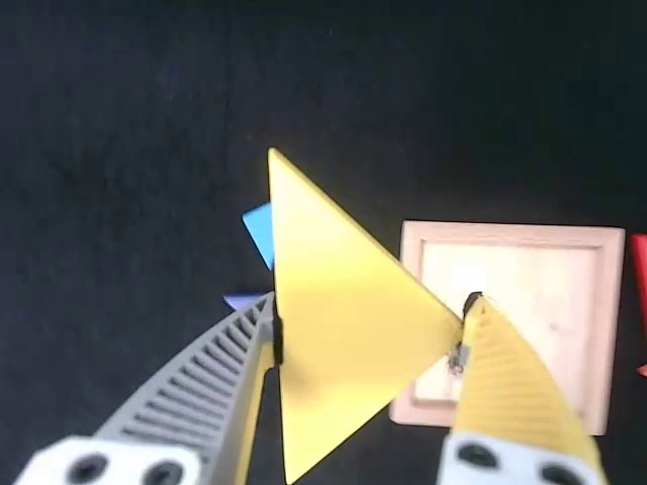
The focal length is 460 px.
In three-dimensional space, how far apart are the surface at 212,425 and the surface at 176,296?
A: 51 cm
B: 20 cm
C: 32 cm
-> B
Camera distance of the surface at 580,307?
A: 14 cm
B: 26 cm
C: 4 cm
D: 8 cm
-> B
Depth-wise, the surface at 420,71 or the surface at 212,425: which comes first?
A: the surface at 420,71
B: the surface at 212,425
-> B
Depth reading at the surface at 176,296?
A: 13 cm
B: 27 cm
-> B
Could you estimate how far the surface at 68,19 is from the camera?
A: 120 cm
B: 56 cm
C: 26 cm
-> C
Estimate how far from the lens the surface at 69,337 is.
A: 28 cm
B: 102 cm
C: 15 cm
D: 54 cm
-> A
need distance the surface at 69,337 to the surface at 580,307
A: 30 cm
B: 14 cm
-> A
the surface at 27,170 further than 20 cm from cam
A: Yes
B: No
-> A
